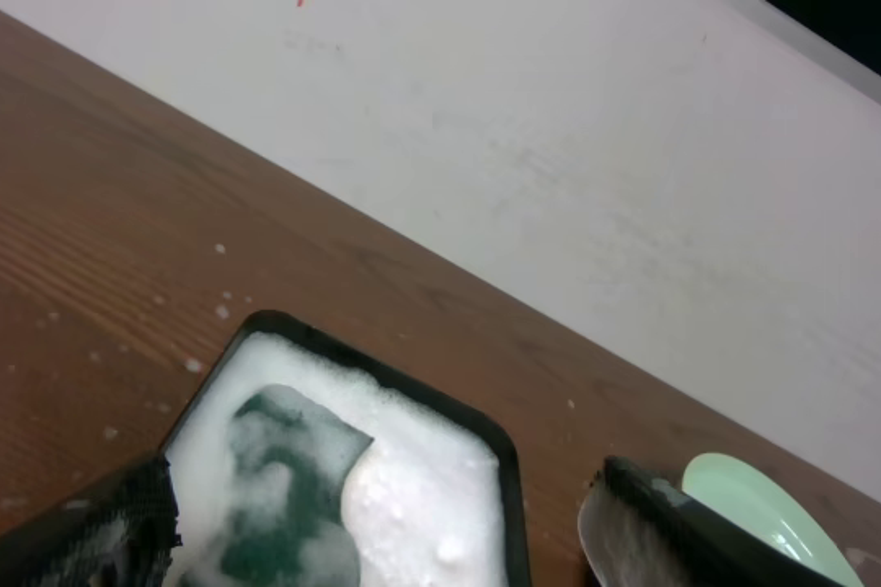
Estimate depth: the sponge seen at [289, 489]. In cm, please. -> The sponge seen at [289, 489] sits about 24.1 centimetres away.
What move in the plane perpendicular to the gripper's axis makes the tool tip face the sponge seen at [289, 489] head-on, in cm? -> Go 4.2 centimetres to the left and 11.4 centimetres down.
